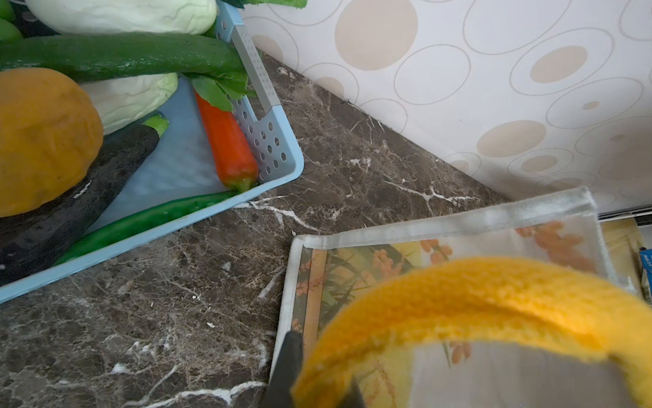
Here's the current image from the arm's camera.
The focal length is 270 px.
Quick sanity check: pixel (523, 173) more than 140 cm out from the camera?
No.
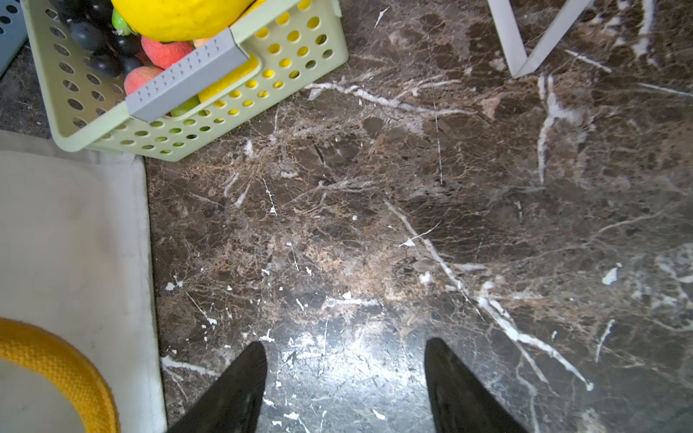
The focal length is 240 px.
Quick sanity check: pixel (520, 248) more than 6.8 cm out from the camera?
Yes.
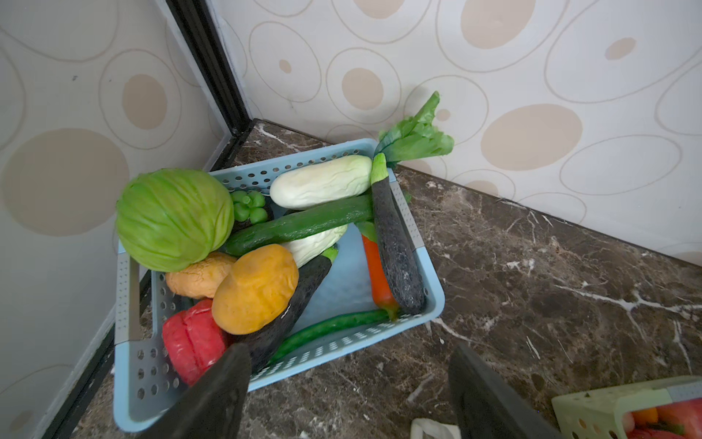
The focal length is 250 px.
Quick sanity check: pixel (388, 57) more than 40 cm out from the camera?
No.
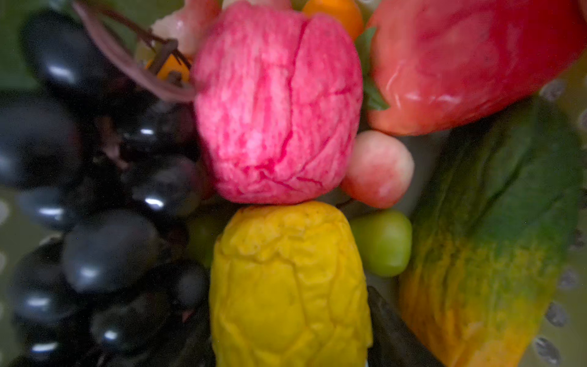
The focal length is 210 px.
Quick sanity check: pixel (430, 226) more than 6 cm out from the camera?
Yes.
